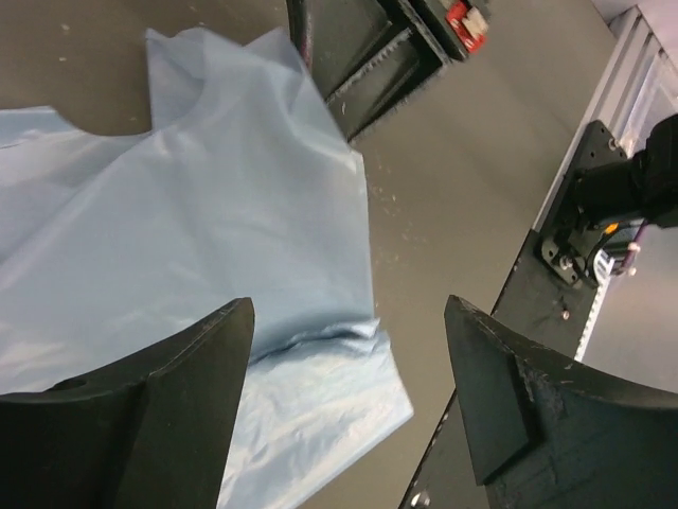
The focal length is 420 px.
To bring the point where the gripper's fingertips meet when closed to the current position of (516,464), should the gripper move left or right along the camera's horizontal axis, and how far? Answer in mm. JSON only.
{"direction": "right", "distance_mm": 35}

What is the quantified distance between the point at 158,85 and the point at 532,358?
0.883 ft

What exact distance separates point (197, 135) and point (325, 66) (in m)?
0.131

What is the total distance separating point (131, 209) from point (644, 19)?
69.1cm

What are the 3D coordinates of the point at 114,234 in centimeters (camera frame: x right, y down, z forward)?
(-13.6, -1.2, 24.3)

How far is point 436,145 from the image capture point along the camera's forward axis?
0.367 meters

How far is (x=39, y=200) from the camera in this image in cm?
22.7

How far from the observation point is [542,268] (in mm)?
412

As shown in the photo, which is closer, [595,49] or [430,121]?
[430,121]

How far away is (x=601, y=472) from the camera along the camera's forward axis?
59mm

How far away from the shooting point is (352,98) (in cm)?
18.1

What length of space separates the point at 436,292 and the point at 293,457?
0.560ft

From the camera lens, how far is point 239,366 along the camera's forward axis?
133 mm

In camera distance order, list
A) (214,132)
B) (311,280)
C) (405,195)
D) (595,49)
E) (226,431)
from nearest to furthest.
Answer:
(226,431), (214,132), (311,280), (405,195), (595,49)

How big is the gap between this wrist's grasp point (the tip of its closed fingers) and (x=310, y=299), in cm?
15.0

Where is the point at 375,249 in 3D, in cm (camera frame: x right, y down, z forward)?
(2.4, -0.4, 32.6)

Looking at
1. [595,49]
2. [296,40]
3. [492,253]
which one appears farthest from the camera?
[595,49]

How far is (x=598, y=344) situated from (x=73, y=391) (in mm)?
495

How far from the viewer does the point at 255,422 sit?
0.887ft

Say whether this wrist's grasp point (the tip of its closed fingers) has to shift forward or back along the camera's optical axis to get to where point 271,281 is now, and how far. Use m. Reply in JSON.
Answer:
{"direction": "forward", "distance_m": 0.135}

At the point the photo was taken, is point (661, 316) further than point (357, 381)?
Yes

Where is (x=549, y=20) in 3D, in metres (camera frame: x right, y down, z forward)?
(0.232, -0.265, 0.463)

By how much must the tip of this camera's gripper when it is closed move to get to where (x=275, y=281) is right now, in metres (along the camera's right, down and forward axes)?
(-0.048, -0.001, 0.137)

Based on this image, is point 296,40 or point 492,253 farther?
point 492,253

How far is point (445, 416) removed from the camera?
0.342 metres

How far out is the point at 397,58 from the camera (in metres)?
0.174

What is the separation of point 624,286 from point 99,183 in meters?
0.532
